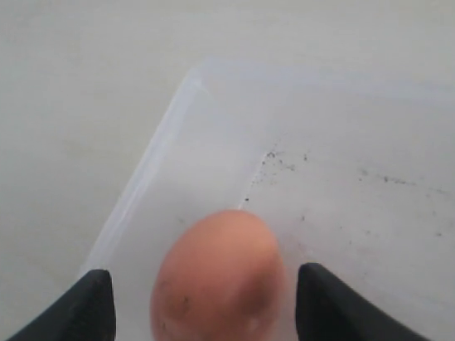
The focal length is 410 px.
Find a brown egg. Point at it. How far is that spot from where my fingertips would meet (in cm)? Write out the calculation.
Where the fingertips would meet: pixel (203, 299), depth ≈ 12.0 cm
Brown egg: pixel (219, 292), depth ≈ 12.5 cm
Ahead = object depth - fingertip depth = 12.5 - 12.0 = 0.5 cm
Right of the fingertips ≈ 0.5 cm
Down from the fingertips ≈ -0.1 cm
Distance = √(ahead² + right² + down²) = √(0.5² + 0.5² + (-0.1)²) = 0.7 cm
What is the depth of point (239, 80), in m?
0.216
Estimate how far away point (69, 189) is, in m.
0.260
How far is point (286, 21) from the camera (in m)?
0.215
